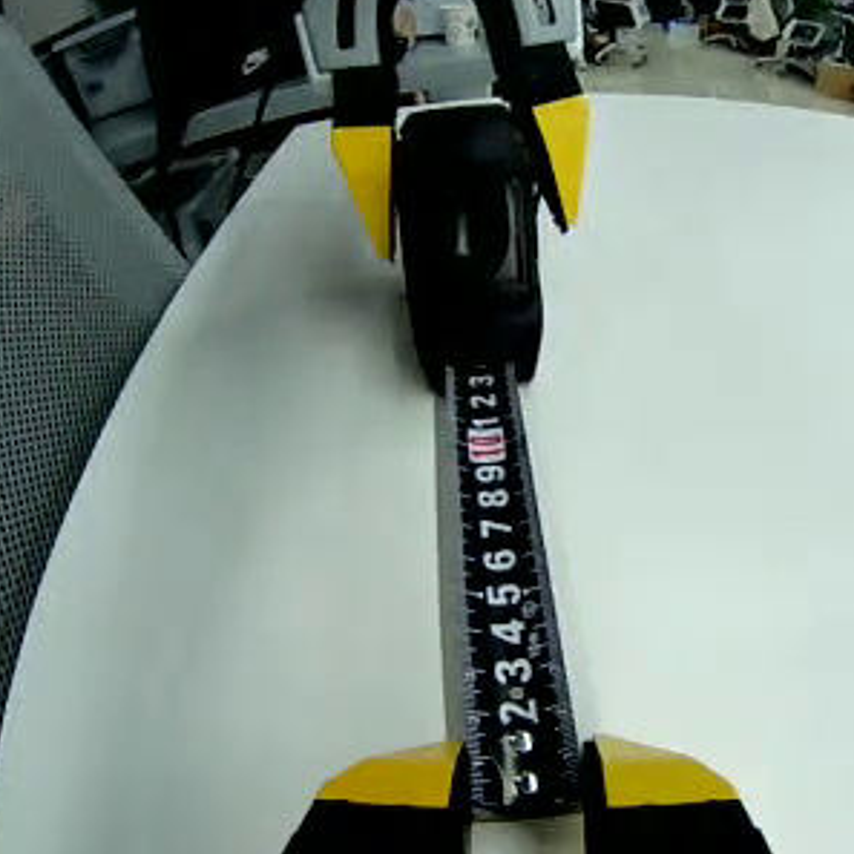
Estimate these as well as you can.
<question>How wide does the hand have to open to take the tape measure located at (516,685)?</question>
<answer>Approximately 2.2 centimetres</answer>
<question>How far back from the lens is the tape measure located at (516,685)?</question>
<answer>Approximately 13.1 centimetres</answer>
